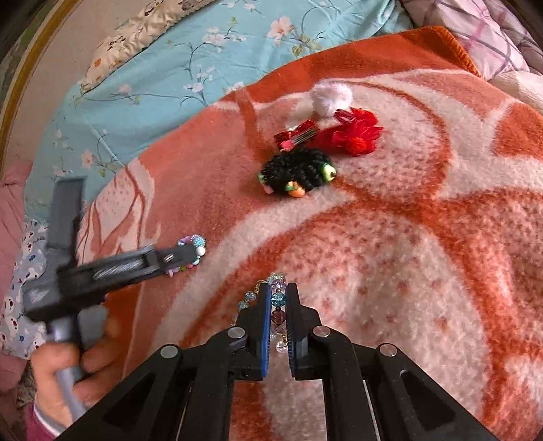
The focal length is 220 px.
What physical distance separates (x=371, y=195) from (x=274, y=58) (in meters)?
0.406

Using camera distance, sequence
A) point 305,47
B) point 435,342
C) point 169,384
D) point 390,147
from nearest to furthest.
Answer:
point 169,384, point 435,342, point 390,147, point 305,47

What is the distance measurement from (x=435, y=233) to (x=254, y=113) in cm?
33.6

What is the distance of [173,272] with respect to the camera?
232 mm

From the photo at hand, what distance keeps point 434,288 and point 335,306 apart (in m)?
0.061

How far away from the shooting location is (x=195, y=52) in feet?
1.155

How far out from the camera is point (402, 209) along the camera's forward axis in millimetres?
132

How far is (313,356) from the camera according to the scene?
0.067 metres

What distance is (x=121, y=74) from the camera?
0.336 meters

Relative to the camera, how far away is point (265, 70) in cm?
39.4

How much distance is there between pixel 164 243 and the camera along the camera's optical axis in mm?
300

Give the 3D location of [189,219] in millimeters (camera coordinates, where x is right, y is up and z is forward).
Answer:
(-110, 2, 279)

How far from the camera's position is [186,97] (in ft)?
1.342

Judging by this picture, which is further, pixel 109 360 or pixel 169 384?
pixel 109 360

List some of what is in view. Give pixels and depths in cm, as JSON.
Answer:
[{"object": "black curly scrunchie", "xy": [294, 170], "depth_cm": 18.4}, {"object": "blanket", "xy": [413, 274], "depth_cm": 10.5}]

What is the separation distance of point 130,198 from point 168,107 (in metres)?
0.232

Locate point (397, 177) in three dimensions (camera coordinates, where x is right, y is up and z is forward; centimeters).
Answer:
(9.7, 3.4, 14.8)

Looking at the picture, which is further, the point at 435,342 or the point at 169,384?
the point at 435,342
